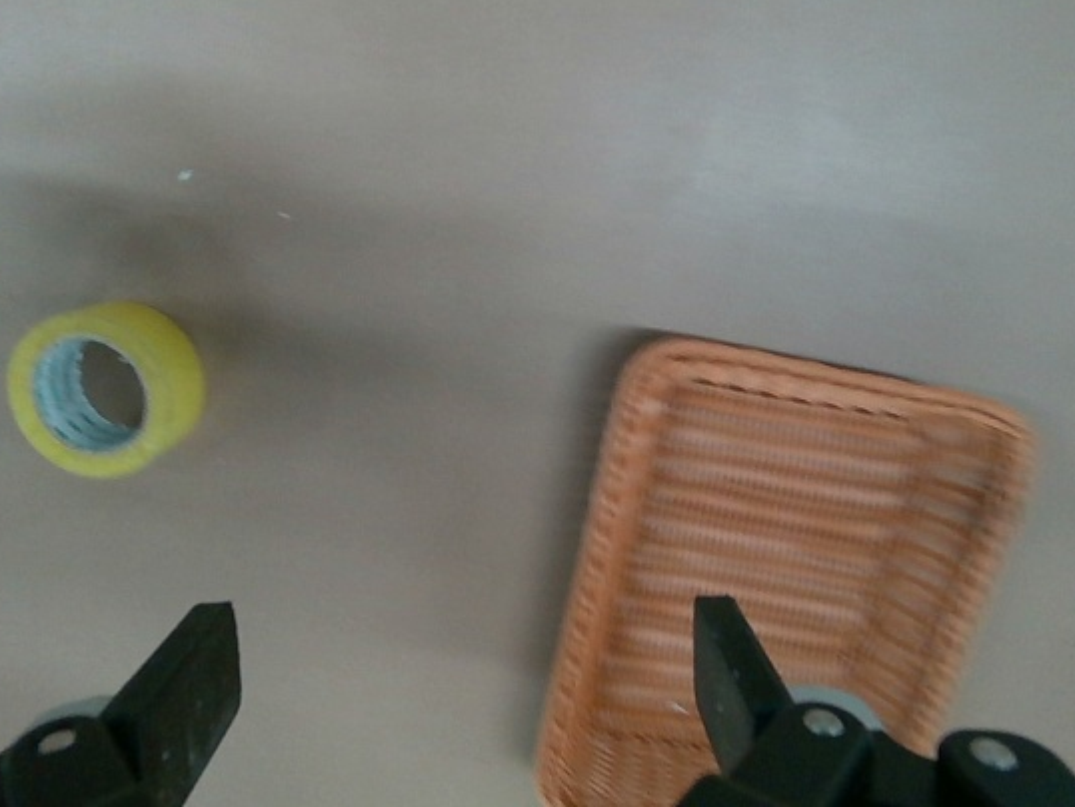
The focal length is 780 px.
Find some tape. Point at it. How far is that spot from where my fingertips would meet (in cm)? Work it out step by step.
Where the fingertips would meet: pixel (467, 612), depth ≈ 16.4 cm
Tape: pixel (62, 426), depth ≈ 50.4 cm
Ahead = object depth − fingertip depth = 50.4 − 16.4 = 34.0 cm
Right of the fingertips ≈ -28.8 cm
Down from the fingertips ≈ 0.3 cm
Total distance = √(ahead² + right² + down²) = √(34.0² + (-28.8)² + 0.3²) = 44.6 cm
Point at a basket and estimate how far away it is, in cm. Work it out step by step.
Pixel: (844, 498)
Edge pixels: (579, 561), (966, 644)
Apparent size = √((966 − 579)² + (644 − 561)²) = 396 px
Physical size ≈ 24.3 cm
Distance from the camera = focal length × physical size / apparent size = 780 × 24.3 / 396 = 47.9 cm
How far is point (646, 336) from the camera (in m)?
0.499
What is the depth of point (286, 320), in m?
0.513
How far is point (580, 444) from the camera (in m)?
0.515
